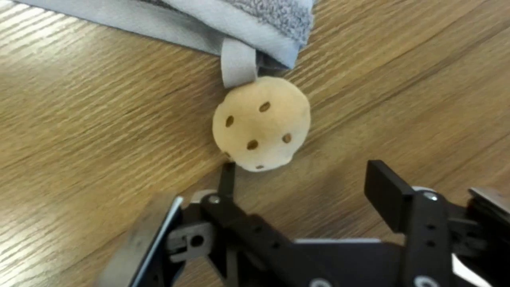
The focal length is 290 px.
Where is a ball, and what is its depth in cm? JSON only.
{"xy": [262, 124], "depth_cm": 14.4}
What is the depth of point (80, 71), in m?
0.156
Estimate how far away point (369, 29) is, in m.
0.184
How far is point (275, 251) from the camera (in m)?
0.085
